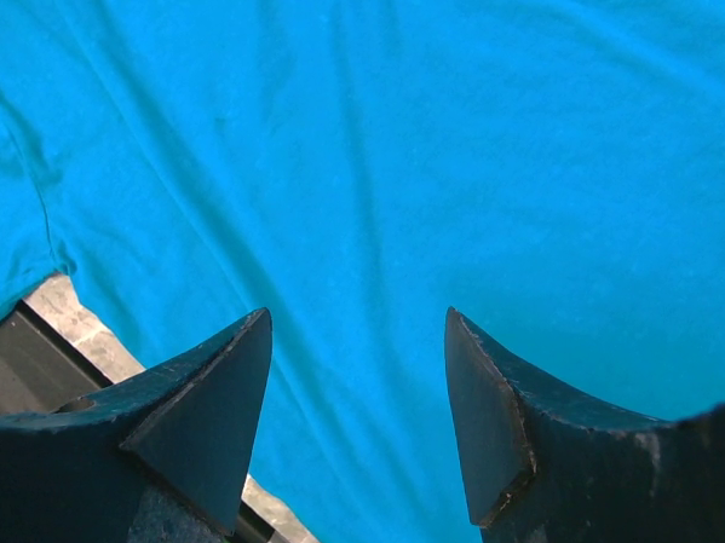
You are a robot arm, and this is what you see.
<question>Is the point at <208, 352> located more distant from the camera compared to the point at <403, 294>?</question>
<answer>no</answer>
<question>If I'm looking through this camera, how far away is the point at <460, 259>, in centimeters? Roughly is fine. Tell me briefly.</question>
<answer>Roughly 25 cm.</answer>
<question>Looking at this photo, is the point at <478, 367> farther from the camera than the point at <511, 525>?</question>
<answer>yes</answer>
<question>Estimate the distance between the camera and the point at <617, 287>. Answer in centimeters. Roughly is fine. Tell me briefly.</question>
<answer>Approximately 23 cm.</answer>
<question>Check: the point at <524, 282> nearer than 18 cm to camera?</question>
<answer>no</answer>
<question>how far apart the point at <403, 294> and the point at <617, 287>
Answer in centimeters. Roughly is fine. Answer in a sentence.</question>
<answer>I get 11 cm.</answer>
